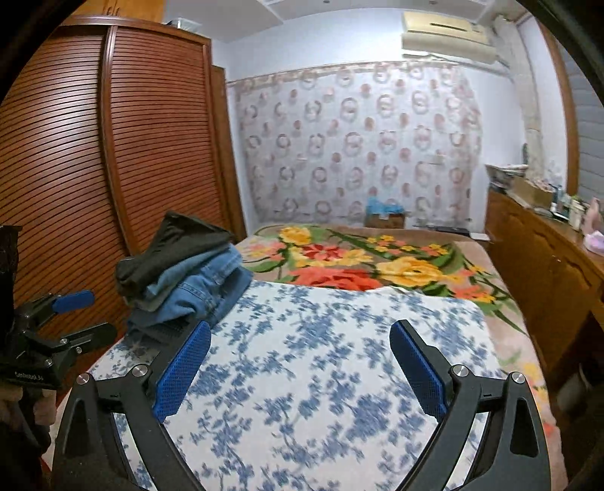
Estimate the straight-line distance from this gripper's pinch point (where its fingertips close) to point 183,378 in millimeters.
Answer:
71

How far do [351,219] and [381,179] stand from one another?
0.468 metres

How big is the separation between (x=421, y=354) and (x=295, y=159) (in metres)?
2.167

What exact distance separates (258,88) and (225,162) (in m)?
1.134

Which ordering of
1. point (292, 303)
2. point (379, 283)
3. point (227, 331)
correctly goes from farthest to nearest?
point (379, 283) → point (292, 303) → point (227, 331)

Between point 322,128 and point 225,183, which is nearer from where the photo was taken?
point 225,183

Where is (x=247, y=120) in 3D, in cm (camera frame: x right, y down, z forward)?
(-51.4, -134.7, 196.9)

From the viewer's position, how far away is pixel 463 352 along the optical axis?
28.2 cm

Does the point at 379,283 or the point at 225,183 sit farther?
the point at 225,183

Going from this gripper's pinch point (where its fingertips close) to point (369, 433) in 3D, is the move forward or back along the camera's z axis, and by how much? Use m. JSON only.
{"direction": "forward", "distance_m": 0.081}

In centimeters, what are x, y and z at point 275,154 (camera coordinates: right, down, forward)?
(-22.7, -98.6, 205.6)

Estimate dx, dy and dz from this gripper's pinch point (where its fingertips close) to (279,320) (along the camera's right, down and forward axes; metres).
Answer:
(-0.038, 0.074, 0.284)

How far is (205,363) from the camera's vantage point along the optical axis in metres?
0.329

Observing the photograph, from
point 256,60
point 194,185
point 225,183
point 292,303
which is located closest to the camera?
point 292,303

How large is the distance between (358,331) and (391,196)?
1813mm

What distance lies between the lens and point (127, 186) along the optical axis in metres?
0.730

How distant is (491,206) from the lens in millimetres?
1507

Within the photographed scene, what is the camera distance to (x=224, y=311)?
411mm

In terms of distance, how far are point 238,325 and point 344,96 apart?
1.986m

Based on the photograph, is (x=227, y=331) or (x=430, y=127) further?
(x=430, y=127)

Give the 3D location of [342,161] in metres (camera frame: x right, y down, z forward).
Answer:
(0.370, -0.847, 1.909)

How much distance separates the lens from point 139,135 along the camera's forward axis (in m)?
0.729

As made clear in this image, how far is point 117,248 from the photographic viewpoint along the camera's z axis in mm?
745

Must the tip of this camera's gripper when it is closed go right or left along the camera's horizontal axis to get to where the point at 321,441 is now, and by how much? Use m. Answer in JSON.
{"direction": "right", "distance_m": 0.024}

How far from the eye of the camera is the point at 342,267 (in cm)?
107.3

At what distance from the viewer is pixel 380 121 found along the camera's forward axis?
64.41 inches

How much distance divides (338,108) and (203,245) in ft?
6.182
